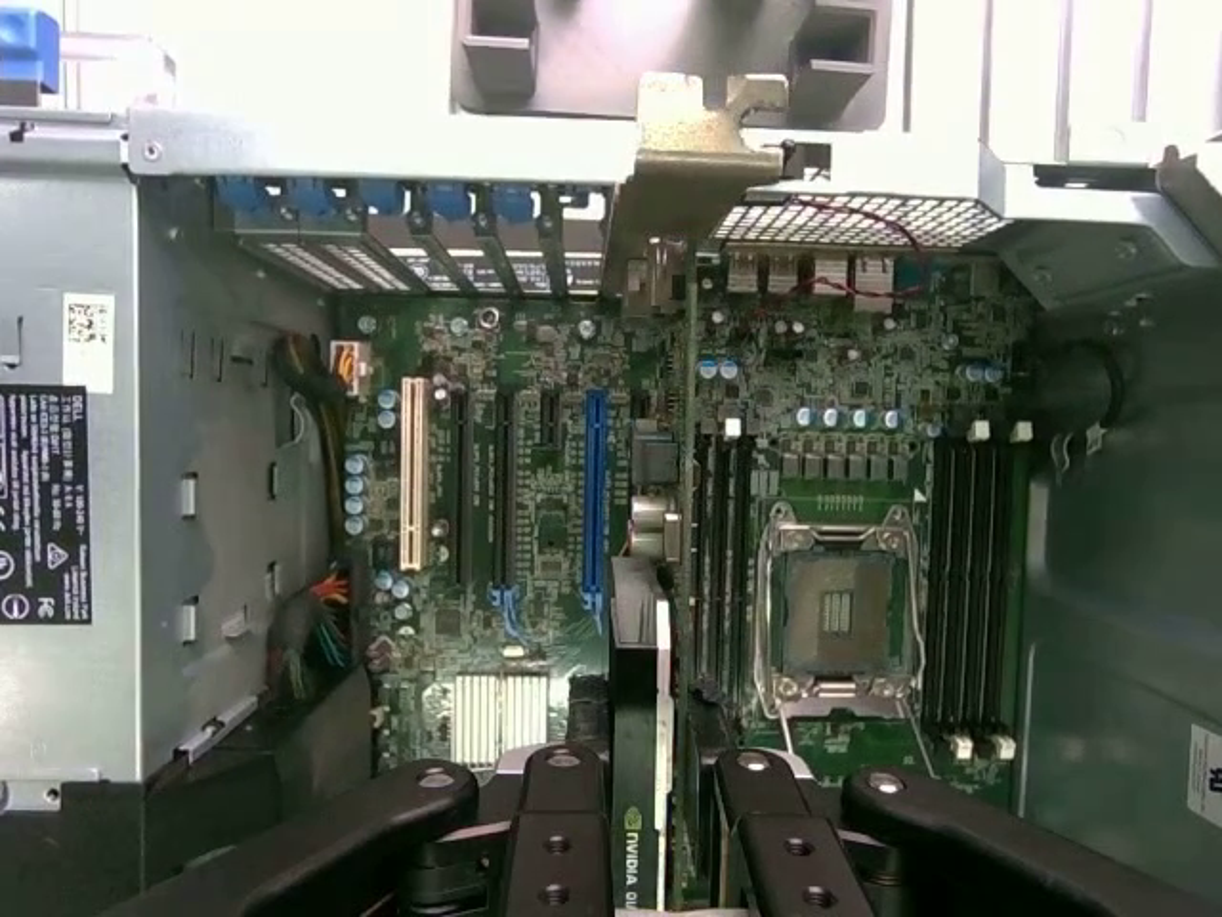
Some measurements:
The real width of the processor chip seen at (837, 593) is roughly 4.9cm.
